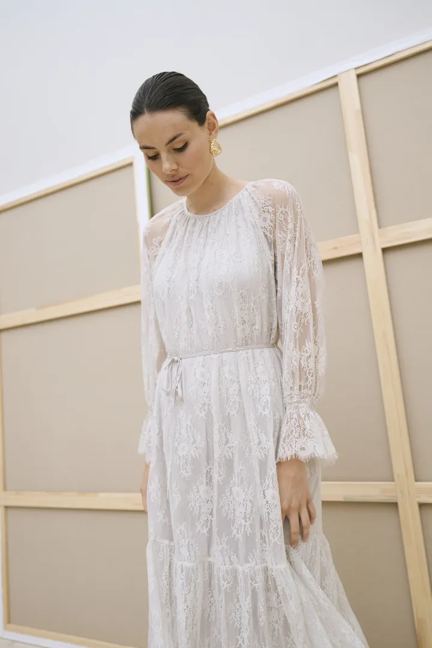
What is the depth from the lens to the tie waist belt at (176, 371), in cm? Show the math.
Opposite edges: (163, 363), (276, 348)
Real size across the view ≈ 23.5 cm
Size in the image = √((276 − 163)² + (363 − 348)²) = 114 px
Focal length ≈ 630 px
Distance = focal length × real size ÷ size in the image = 630 × 23.5 ÷ 114 = 129.9 cm
